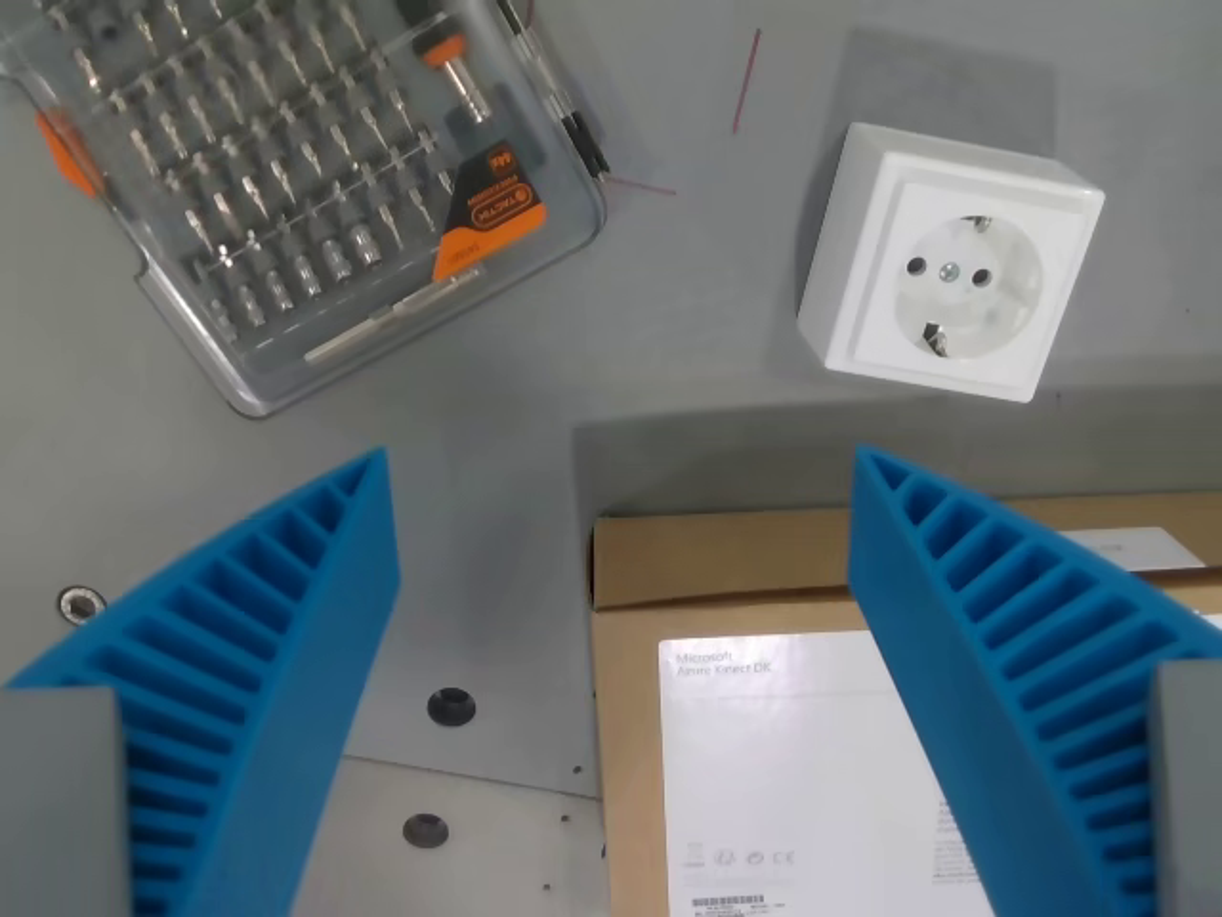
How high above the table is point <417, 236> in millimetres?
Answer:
Its height is 21 millimetres.
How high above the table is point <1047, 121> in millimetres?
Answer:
Its height is 0 millimetres.
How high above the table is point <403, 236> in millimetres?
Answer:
It's 20 millimetres up.
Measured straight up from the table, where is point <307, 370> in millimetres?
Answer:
It's 18 millimetres up.
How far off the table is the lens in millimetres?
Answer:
The camera is at 356 millimetres.
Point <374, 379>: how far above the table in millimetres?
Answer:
It's 0 millimetres up.
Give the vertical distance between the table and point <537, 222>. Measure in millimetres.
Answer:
It's 25 millimetres up.
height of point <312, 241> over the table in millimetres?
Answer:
Its height is 17 millimetres.
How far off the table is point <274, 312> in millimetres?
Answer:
Its height is 19 millimetres.
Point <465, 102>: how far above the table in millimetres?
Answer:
Its height is 16 millimetres.
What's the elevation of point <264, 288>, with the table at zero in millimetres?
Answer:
It's 18 millimetres up.
